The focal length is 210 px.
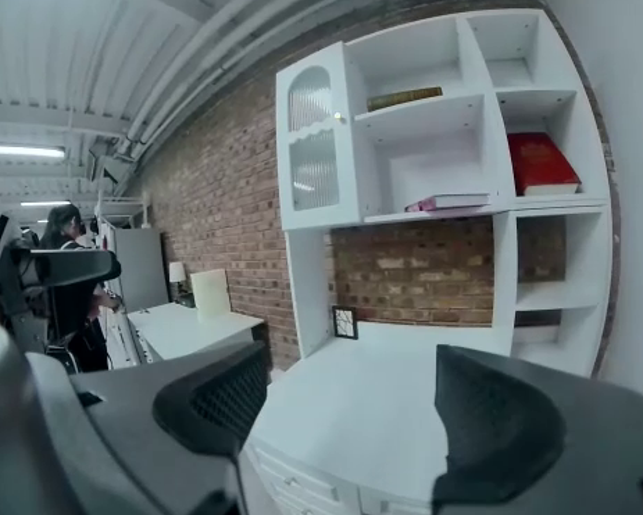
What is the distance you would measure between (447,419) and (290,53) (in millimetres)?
1674

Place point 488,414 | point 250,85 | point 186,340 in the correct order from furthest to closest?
point 250,85
point 186,340
point 488,414

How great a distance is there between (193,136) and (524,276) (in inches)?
99.46

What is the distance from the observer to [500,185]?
0.410 metres

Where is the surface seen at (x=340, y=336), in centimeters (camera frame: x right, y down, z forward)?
(8.6, 37.2, 95.8)

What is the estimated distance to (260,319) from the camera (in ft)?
4.440

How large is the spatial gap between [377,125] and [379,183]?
0.241m

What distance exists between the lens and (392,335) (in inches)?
32.55

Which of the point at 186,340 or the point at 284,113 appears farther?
the point at 186,340

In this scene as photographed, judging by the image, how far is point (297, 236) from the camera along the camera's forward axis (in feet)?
2.634

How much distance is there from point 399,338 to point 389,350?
6.9cm

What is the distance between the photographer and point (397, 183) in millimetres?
749

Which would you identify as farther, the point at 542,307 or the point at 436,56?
the point at 436,56

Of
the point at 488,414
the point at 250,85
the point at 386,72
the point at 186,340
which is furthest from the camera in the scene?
the point at 250,85

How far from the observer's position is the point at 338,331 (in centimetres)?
96.1

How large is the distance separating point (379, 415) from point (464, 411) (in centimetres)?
56.3

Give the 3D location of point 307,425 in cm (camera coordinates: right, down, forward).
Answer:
(-4.7, 44.3, 48.3)

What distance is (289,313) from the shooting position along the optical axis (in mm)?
1244

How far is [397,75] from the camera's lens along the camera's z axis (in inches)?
26.09

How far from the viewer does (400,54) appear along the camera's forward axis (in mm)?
550

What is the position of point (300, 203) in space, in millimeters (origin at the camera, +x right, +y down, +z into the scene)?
(-73, -183, 700)

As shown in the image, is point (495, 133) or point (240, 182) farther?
point (240, 182)

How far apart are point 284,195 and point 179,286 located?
1.774 m
